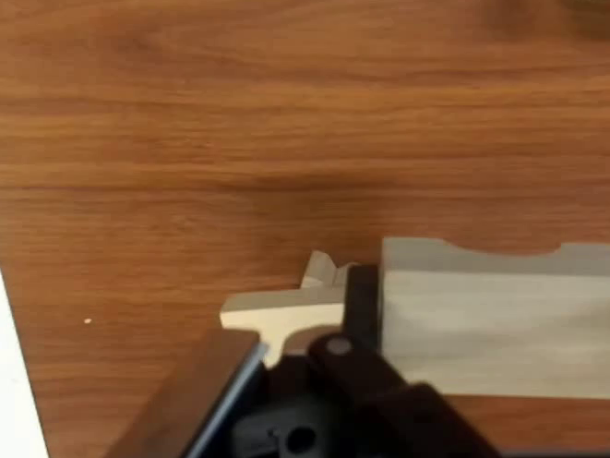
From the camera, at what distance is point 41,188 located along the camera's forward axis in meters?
0.288

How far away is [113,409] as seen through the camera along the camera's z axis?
0.325m

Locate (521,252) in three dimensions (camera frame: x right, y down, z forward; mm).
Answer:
(87, 10, 263)

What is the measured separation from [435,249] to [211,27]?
0.135m

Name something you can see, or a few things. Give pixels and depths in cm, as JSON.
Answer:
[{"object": "smaller tower", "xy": [282, 319], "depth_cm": 22.4}]

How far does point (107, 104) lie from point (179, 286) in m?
0.079

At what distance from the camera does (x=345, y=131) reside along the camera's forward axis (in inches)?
10.14

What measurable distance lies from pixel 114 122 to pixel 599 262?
19.3 cm

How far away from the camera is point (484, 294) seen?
0.472 feet

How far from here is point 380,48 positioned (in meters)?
0.244

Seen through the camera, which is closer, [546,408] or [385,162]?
[385,162]

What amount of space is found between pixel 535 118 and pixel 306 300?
10.8 centimetres

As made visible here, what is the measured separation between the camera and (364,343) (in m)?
0.122

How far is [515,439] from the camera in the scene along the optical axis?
29.8cm

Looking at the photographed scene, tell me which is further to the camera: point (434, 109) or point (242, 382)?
point (434, 109)

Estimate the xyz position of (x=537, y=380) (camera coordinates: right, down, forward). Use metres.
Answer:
(0.052, 0.034, 0.147)

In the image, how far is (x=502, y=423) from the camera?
0.970 ft

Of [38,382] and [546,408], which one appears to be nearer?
[546,408]
